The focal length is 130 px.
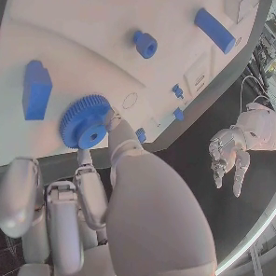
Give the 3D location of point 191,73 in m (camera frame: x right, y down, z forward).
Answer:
(0.092, -0.091, 0.202)

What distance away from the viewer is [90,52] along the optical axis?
0.086 metres

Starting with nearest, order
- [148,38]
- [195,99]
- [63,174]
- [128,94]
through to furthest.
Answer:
[148,38] < [128,94] < [63,174] < [195,99]

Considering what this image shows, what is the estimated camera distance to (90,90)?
0.368 ft

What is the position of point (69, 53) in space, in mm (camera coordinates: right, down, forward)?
(-45, -50, 75)

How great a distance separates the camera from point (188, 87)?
24.6 cm

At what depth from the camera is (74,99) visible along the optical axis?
106 mm

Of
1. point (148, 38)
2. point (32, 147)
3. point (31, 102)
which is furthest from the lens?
point (32, 147)

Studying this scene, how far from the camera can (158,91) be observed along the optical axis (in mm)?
198

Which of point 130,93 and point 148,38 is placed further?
point 130,93

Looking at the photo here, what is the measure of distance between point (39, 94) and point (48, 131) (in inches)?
2.61

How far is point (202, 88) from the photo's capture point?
12.21 inches

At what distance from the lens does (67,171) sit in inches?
7.90

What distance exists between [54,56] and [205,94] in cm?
44.2

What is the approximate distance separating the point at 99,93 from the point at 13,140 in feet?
0.303

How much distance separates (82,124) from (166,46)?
0.104 meters

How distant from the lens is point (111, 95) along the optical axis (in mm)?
137

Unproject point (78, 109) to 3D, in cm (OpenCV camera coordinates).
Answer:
(-5.4, -2.3, 10.6)

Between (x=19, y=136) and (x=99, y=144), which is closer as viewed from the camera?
(x=19, y=136)

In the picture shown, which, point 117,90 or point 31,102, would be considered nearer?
point 31,102

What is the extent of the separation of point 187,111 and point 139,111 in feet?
0.889

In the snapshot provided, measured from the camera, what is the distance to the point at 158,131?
366mm

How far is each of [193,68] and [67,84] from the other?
0.193 metres
